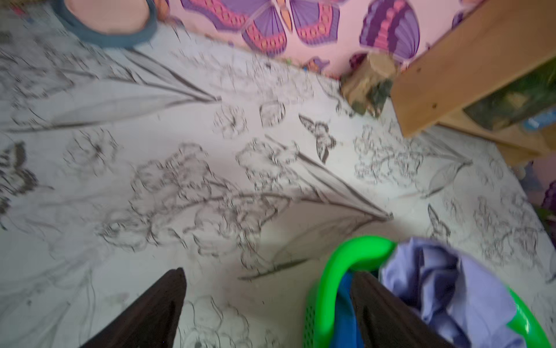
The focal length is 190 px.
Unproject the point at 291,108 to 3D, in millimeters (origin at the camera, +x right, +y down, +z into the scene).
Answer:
(40, -107, 357)

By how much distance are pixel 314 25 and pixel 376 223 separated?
1.189 feet

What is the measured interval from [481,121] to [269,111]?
0.41 metres

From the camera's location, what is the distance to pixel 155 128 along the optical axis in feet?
0.87

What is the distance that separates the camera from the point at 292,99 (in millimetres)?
366

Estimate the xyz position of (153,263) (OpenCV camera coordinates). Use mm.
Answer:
(-122, 92, 207)

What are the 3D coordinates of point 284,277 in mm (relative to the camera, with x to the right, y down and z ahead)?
(18, 122, 238)

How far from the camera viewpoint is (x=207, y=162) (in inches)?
10.58

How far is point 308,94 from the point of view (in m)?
0.39

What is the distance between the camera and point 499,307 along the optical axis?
0.15m

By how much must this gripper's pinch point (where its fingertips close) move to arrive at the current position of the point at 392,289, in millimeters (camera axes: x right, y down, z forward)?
(111, 49, 80)

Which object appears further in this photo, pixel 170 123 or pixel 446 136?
pixel 446 136

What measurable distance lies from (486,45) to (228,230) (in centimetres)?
50.1

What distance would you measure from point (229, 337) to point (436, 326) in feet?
0.62

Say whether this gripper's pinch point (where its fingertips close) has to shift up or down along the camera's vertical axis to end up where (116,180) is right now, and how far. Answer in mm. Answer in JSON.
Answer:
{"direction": "up", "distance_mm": 39}

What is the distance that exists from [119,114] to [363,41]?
1.506ft

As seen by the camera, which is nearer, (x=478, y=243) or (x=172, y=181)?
(x=172, y=181)

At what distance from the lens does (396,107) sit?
452 millimetres

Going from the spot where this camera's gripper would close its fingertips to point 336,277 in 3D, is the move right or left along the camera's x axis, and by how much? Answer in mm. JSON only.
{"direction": "right", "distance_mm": 54}

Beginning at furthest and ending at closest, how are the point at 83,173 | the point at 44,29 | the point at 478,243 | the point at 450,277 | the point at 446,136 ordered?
the point at 446,136 → the point at 478,243 → the point at 44,29 → the point at 83,173 → the point at 450,277

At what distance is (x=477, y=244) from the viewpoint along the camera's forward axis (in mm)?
360

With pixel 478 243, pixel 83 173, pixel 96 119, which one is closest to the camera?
pixel 83 173

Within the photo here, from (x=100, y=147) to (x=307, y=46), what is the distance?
0.40 m

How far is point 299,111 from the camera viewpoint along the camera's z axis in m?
0.36

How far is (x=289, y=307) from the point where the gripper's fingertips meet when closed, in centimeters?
16.7

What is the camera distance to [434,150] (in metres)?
0.43
